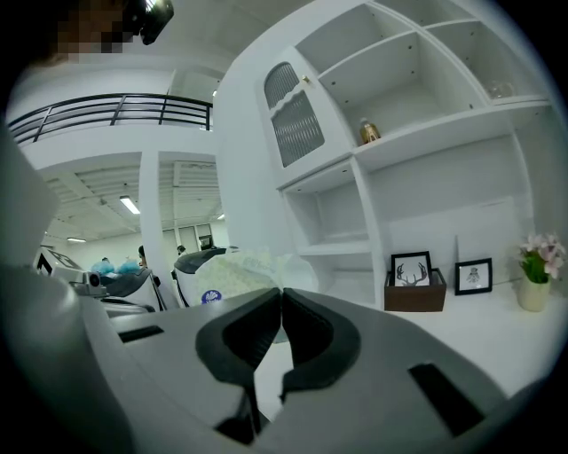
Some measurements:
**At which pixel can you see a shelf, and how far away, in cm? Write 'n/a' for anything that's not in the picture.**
(342, 246), 38 cm

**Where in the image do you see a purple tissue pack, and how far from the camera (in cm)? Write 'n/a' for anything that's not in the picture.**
n/a

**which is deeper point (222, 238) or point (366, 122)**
point (222, 238)

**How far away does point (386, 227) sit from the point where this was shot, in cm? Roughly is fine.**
47 cm

